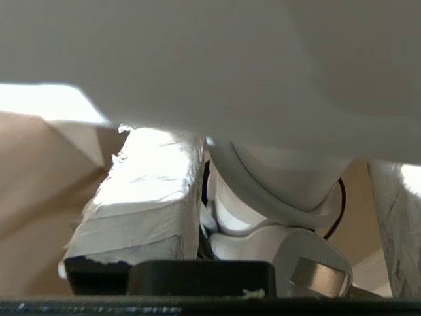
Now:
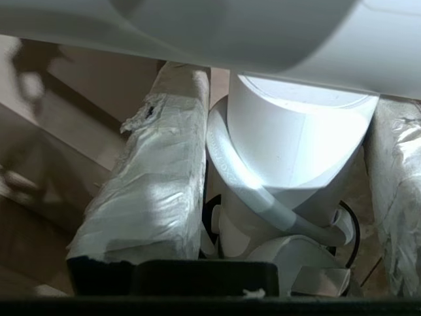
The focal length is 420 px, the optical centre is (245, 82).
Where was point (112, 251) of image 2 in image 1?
on the gripper
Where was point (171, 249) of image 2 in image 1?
on the gripper
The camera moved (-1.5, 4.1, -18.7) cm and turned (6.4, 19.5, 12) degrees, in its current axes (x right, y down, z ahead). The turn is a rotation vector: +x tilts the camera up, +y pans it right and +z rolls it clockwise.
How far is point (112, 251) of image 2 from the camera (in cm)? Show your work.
In image 1: it moves with the camera, so can't triangulate
Depth by eye ≈ 7.5 cm
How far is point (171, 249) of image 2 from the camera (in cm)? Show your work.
In image 1: it moves with the camera, so can't triangulate
Depth by eye ≈ 7.8 cm
